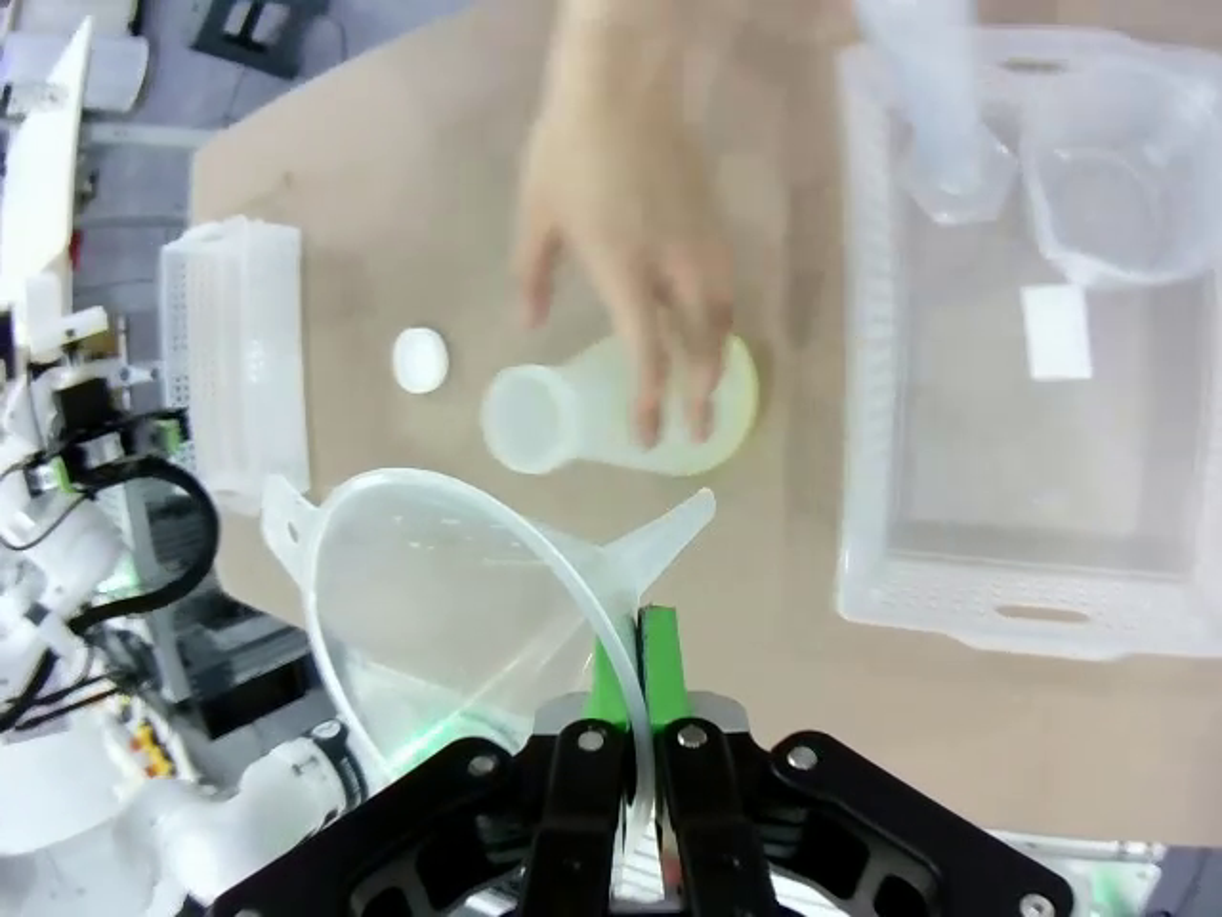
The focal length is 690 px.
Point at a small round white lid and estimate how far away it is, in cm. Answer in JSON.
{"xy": [417, 358], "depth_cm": 53.9}
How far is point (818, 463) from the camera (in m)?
0.402
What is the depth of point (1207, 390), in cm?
27.4
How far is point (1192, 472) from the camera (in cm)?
28.5
